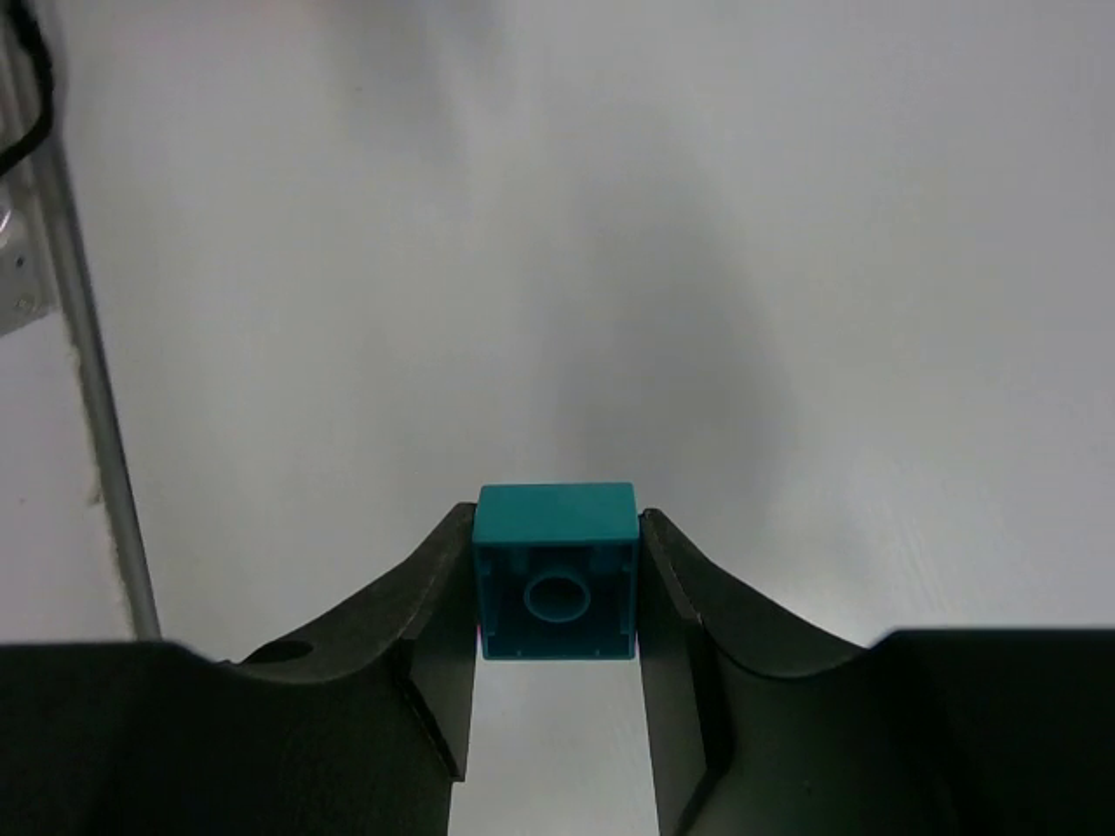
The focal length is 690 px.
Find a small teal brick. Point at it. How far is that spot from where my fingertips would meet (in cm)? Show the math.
Where the fingertips would meet: pixel (557, 526), depth ~ 14.9 cm
Small teal brick: pixel (554, 547), depth ~ 12.8 cm
Forward = object depth - fingertip depth = 12.8 - 14.9 = -2.1 cm
Right of the fingertips ~ 0.0 cm
Down from the fingertips ~ 0.1 cm
Distance = sqrt(forward**2 + right**2 + down**2) = sqrt((-2.1)**2 + 0.0**2 + 0.1**2) = 2.1 cm
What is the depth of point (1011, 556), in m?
0.309
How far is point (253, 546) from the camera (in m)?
0.395
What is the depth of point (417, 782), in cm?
8.0
